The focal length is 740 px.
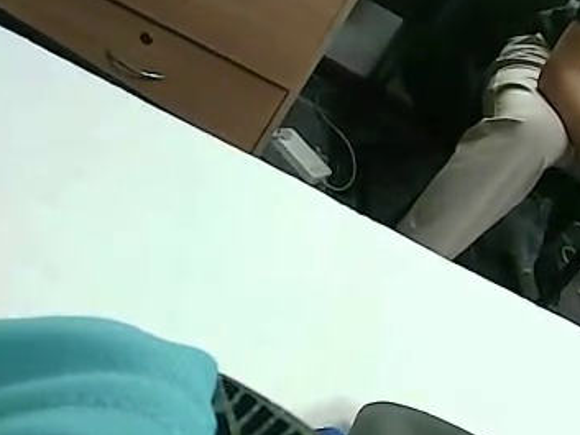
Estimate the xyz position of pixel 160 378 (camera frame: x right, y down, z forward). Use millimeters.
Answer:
(-21, 26, 115)

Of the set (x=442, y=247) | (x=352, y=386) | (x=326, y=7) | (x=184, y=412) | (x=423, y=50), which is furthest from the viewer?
(x=423, y=50)

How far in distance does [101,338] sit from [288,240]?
313 millimetres

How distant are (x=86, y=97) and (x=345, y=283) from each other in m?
0.185

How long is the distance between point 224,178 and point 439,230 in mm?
939

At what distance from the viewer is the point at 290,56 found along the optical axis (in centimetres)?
114.6

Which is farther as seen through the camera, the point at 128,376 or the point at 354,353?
the point at 354,353

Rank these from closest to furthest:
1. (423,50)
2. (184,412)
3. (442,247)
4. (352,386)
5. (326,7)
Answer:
(184,412) < (352,386) < (326,7) < (442,247) < (423,50)

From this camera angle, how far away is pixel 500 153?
1.246 meters

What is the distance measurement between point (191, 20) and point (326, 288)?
0.804 metres

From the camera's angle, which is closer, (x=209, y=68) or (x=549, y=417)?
(x=549, y=417)

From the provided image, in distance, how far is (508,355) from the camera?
1.465 feet

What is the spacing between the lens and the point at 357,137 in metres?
1.921

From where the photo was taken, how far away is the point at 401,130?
193.4cm

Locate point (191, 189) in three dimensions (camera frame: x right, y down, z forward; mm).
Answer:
(-56, -16, 418)

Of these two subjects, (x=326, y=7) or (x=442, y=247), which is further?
(x=442, y=247)

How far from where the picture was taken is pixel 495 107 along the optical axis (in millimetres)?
1294

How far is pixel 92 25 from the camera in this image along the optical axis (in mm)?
1142

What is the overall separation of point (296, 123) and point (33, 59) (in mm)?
1409

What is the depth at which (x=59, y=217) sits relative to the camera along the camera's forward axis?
0.355m

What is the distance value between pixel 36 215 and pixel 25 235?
0.59 inches

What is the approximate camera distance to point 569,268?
5.892 ft

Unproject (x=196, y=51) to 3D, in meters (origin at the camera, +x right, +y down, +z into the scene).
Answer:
(-0.144, -0.252, 1.152)
